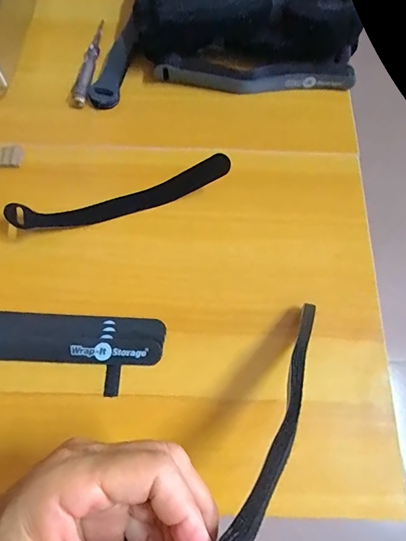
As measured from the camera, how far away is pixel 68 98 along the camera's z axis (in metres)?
0.397

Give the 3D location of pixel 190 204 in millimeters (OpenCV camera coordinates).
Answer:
(-11, -59, 351)

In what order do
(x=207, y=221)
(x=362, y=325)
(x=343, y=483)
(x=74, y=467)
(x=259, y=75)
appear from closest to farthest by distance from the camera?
1. (x=74, y=467)
2. (x=343, y=483)
3. (x=362, y=325)
4. (x=207, y=221)
5. (x=259, y=75)

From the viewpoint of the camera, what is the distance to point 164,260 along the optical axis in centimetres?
33.1

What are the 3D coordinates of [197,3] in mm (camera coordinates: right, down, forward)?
(-6, -257, 377)

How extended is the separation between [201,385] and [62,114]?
0.295 metres

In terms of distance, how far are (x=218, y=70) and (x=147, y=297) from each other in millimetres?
244

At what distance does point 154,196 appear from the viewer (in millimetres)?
350

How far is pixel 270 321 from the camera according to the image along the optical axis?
1.042ft

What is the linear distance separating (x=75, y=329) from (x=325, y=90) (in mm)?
333

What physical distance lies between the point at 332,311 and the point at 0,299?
270mm

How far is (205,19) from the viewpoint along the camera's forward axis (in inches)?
14.95

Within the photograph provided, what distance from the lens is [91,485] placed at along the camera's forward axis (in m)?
0.158

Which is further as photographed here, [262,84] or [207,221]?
[262,84]

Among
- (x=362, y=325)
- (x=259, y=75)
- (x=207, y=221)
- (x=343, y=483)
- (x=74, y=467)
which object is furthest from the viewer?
(x=259, y=75)

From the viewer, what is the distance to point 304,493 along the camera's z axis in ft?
0.890

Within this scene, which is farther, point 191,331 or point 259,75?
point 259,75

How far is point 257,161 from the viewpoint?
377 millimetres

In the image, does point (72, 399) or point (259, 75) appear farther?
point (259, 75)

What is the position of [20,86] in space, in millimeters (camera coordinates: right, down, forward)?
(-187, -189, 401)

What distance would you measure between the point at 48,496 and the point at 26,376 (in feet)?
0.509

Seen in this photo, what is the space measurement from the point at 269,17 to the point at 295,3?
0.085 feet

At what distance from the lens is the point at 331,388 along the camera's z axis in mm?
296
